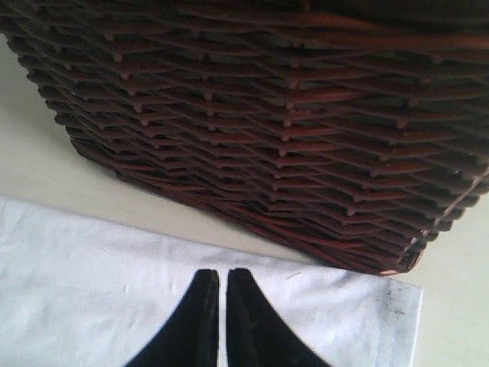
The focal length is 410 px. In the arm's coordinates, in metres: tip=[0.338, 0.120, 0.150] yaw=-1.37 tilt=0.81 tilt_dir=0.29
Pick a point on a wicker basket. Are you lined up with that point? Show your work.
Wicker basket: pixel (272, 126)
Going straight down, the gripper lands at: (239, 347)
Offset right in the picture ~ 0.020 m
Offset up in the picture ~ 0.086 m
Picture right, in the arm's axes = (cos(yaw), sin(yaw)) = (cos(-1.37), sin(-1.37)) = (0.199, -0.980)
Picture up, in the arm's axes = (-sin(yaw), cos(yaw)) = (0.980, 0.199)
Move = offset right * picture right + offset up * picture up = 0.020 * (0.199, -0.980) + 0.086 * (0.980, 0.199) = (0.088, -0.002) m
New position = tip + move = (0.338, 0.120) + (0.088, -0.002) = (0.426, 0.118) m
Distance to move = sqrt(0.088**2 + (-0.002)**2) = 0.088 m
Lined up (within 0.02 m)? 0.088 >= 0.02, so no
